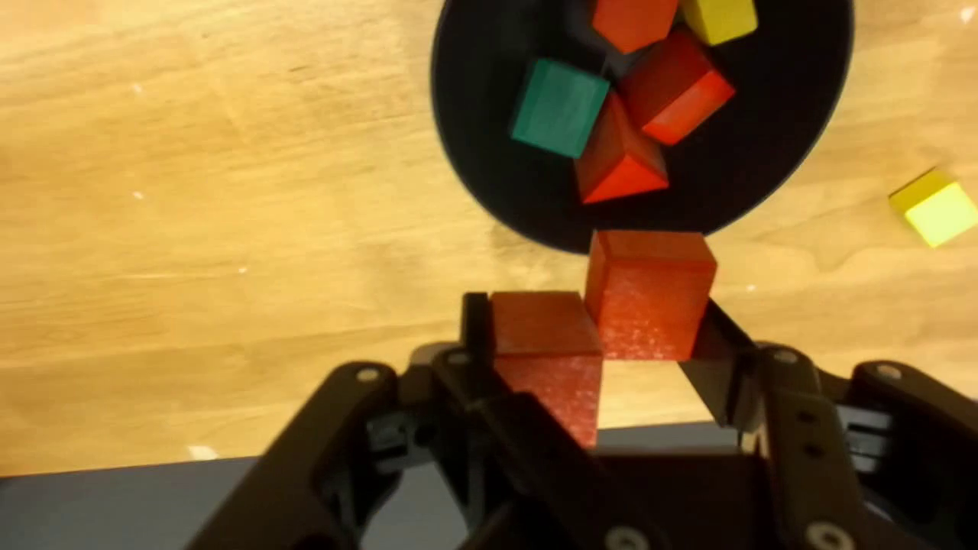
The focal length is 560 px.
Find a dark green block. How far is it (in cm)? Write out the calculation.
Location: (560, 108)
Edges: (544, 150), (574, 67)
Span in the image = √((574 - 544)² + (150 - 67)²) = 88 px
True span ≈ 4.1 cm
Distance from the camera = focal length · true span / span in the image = 560 · 4.1 / 88 = 26.1 cm
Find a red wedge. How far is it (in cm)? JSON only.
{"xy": [621, 163], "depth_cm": 26.7}
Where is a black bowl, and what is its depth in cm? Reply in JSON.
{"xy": [787, 137], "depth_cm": 25.8}
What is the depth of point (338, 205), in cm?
35.4
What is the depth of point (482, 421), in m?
0.095
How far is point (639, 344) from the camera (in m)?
0.156
